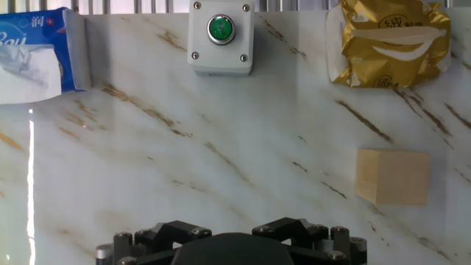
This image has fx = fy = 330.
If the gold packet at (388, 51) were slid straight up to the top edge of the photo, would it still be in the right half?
yes

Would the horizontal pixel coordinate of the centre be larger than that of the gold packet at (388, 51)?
no

